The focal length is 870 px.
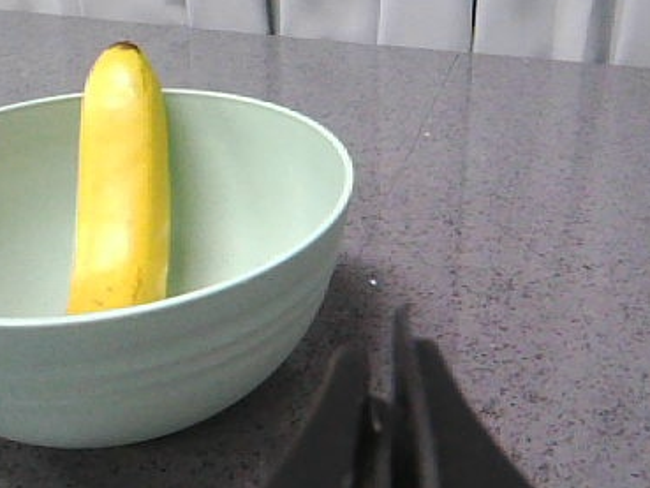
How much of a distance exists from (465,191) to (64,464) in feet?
0.979

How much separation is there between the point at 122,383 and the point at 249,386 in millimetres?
58

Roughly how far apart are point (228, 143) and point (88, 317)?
182 mm

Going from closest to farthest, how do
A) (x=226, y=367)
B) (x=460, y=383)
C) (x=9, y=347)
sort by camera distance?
(x=9, y=347) → (x=226, y=367) → (x=460, y=383)

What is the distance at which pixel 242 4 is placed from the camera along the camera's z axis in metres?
0.822

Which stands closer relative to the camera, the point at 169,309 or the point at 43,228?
the point at 169,309

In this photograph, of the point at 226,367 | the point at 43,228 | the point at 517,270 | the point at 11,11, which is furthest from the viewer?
the point at 11,11

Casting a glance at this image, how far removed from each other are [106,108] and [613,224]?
0.973ft

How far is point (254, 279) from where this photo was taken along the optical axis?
0.935 feet

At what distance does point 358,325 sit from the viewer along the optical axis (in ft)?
1.399

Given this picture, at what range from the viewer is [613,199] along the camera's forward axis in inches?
21.03

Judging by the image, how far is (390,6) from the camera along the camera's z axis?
784mm

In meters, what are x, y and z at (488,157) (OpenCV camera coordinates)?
(0.113, -0.059, 0.590)

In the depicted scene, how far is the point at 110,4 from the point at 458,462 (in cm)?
85.2

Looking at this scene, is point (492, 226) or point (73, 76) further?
point (73, 76)

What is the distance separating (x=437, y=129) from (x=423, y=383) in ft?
1.795

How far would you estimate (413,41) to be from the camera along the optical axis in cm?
79.6

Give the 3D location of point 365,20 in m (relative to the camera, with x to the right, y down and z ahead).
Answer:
(0.038, -0.211, 0.805)

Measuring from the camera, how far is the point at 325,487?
82 millimetres

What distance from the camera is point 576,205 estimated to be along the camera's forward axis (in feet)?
1.740

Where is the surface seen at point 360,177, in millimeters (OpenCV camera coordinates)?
(23, -44, 568)

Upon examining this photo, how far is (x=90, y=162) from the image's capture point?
39.4 centimetres

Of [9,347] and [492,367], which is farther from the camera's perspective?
[492,367]
